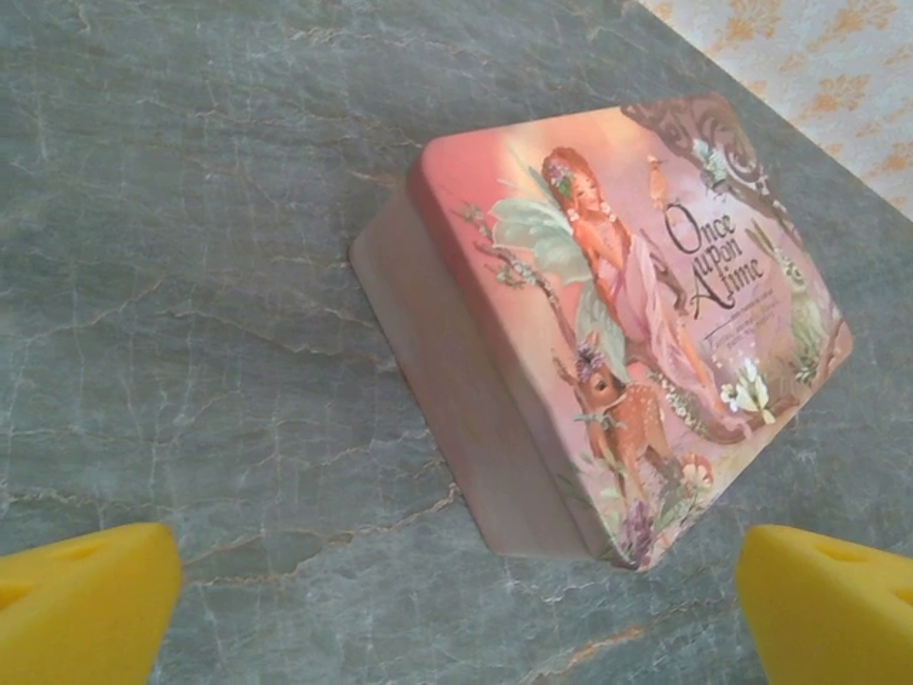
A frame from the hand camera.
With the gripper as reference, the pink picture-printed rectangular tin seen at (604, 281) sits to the right.
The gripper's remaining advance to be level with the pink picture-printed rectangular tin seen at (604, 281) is 15.3 centimetres.
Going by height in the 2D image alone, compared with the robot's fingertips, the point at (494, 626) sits lower.
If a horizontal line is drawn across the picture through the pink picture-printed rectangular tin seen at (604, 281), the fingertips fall below it.
